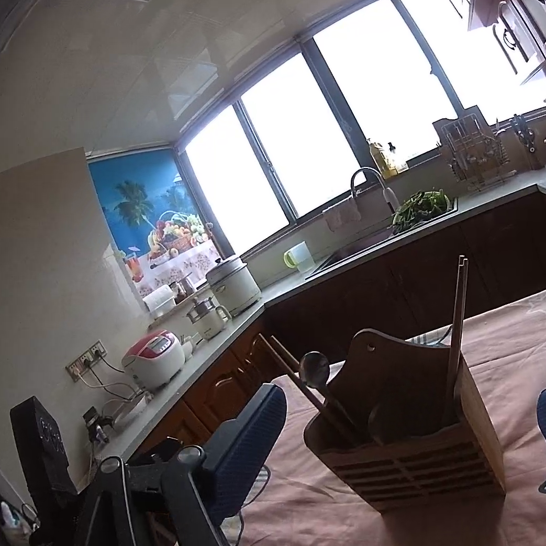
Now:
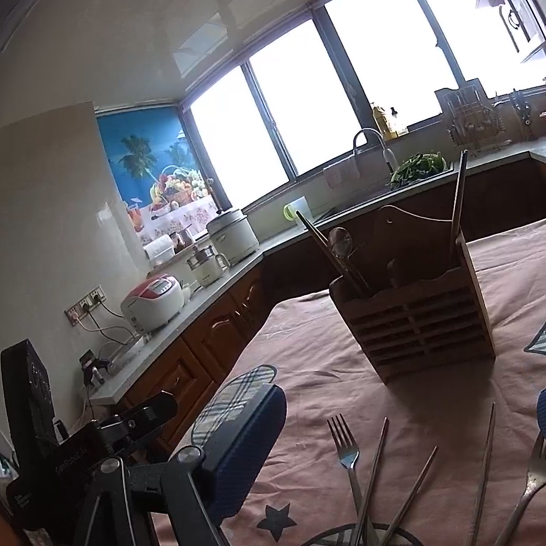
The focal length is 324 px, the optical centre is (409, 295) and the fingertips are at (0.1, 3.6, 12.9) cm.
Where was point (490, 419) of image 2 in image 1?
out of view
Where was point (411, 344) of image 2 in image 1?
[405, 488]
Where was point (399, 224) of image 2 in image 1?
[383, 351]
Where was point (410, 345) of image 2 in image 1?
[404, 488]
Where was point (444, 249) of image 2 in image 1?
[439, 384]
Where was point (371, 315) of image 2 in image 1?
[356, 464]
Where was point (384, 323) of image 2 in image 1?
[372, 472]
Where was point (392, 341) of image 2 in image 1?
[384, 485]
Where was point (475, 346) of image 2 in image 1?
[480, 489]
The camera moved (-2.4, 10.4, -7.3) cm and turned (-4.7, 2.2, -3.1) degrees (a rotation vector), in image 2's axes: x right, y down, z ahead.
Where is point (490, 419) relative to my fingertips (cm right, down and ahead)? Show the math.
Match in image 1: out of view, so can't triangulate
Estimated depth ≈ 27.1 cm
Right of the camera ≈ 7.3 cm
Down from the camera ≈ 11.1 cm
From the fingertips = (right, down, depth) - fingertips = (7.3, 11.1, 27.1) - (0.1, 3.6, 12.9) = (7.2, 7.5, 14.2) cm
Between the fingers? no
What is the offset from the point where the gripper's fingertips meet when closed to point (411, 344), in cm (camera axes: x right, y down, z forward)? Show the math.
Match in image 1: (405, 488)
Lens distortion: too large to triangulate
Estimated depth ≈ 35.2 cm
Right of the camera = (x - centre x) · depth / focal length = (411 - 409) · 35.2 / 324 = 0.2 cm
Down from the camera = (y - centre y) · depth / focal length = (344 - 295) · 35.2 / 324 = 5.3 cm
From the fingertips = (right, down, depth) - fingertips = (0.2, 5.3, 35.2) - (0.1, 3.6, 12.9) = (0.1, 1.7, 22.3) cm
Between the fingers? no
